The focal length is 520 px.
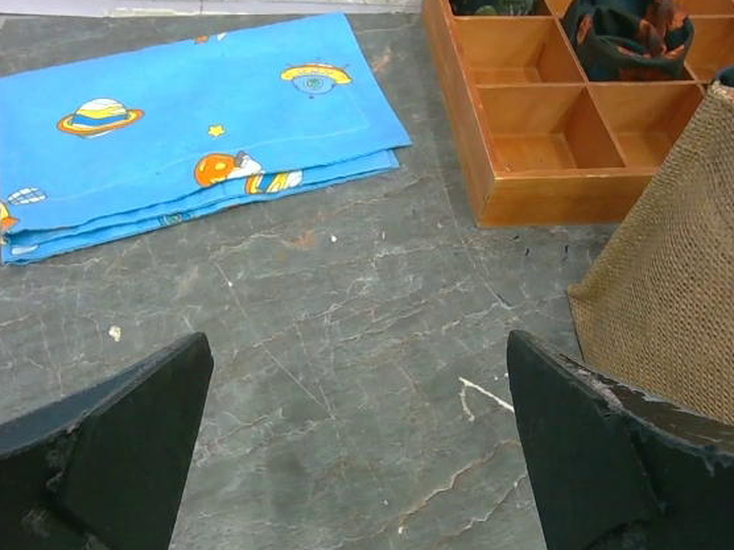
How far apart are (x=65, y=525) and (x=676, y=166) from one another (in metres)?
0.246

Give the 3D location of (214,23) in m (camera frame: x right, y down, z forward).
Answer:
(-0.139, -0.230, 0.466)

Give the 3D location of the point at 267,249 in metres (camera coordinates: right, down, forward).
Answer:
(-0.064, -0.016, 0.331)

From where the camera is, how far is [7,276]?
0.313 m

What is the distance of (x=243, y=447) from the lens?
0.263 m

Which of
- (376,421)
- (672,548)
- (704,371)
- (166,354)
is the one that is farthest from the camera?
(376,421)

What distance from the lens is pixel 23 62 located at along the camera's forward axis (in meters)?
0.423

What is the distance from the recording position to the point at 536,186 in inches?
12.44

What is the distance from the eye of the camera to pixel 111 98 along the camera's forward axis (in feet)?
1.278

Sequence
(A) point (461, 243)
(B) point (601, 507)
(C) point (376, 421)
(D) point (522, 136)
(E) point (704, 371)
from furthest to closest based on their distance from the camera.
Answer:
1. (D) point (522, 136)
2. (A) point (461, 243)
3. (C) point (376, 421)
4. (E) point (704, 371)
5. (B) point (601, 507)

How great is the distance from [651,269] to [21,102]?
1.428ft

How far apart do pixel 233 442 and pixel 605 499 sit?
0.213 meters

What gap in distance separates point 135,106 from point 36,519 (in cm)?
38.0

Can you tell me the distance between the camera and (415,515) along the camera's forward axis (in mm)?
249

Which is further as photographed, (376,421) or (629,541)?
(376,421)

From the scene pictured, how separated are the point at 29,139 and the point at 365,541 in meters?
0.347

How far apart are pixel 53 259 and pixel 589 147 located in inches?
14.37

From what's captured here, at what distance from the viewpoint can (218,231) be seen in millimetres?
338

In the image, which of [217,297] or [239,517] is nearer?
[239,517]

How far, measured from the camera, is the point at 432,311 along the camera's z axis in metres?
0.311

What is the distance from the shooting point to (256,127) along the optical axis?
1.245ft

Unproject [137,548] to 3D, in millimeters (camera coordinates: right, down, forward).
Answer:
(-45, 53, 99)

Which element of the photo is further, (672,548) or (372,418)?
(372,418)
